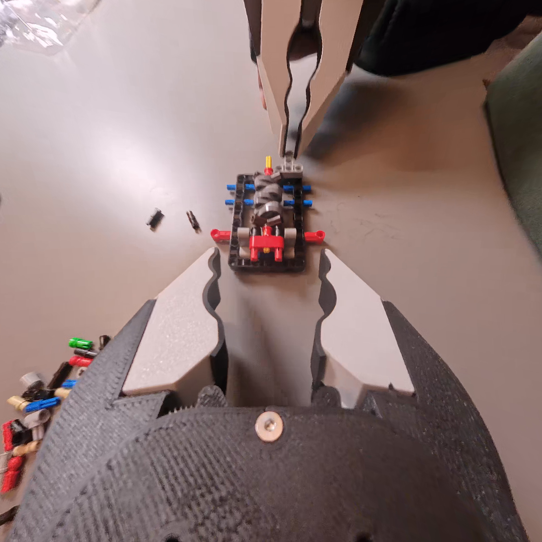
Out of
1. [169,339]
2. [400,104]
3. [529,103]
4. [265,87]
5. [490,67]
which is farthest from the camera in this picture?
[490,67]

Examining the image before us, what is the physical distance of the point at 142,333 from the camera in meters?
0.08

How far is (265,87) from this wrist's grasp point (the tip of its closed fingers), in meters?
0.12

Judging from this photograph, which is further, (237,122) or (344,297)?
(237,122)

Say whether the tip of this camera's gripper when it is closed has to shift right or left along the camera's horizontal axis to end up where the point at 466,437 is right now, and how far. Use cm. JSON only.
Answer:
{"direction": "right", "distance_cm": 4.5}

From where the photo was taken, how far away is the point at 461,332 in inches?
6.14

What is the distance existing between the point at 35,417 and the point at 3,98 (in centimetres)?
32.9

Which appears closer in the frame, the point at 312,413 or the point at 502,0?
the point at 312,413

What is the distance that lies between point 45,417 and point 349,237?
0.767 ft

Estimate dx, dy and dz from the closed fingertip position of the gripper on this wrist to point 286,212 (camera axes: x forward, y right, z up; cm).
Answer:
(3.6, 1.3, 3.4)

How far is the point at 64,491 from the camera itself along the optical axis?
0.144 ft

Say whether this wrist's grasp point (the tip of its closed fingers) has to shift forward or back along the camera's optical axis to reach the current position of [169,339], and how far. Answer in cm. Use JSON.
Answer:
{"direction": "back", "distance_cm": 7.8}

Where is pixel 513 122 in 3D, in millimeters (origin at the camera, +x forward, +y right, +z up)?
(199, 212, 130)

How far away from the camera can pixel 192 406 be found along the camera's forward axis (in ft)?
0.23

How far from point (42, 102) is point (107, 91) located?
6.7 centimetres

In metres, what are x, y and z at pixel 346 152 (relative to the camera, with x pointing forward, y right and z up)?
(0.217, 0.072, 0.113)

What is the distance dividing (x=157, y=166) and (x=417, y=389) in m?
0.24

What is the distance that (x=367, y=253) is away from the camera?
0.18m

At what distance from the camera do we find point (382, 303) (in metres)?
0.09

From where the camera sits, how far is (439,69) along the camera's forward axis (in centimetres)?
26.2

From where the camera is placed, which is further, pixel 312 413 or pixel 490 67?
pixel 490 67

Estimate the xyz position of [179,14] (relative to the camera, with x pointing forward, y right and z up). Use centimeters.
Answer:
(30.7, -12.4, 34.6)

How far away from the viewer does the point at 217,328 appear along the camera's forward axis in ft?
0.26

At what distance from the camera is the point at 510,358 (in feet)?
0.49

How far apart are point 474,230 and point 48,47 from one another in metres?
0.51

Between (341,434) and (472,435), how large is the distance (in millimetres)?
32

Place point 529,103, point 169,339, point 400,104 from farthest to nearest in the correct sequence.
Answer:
point 400,104 > point 529,103 > point 169,339
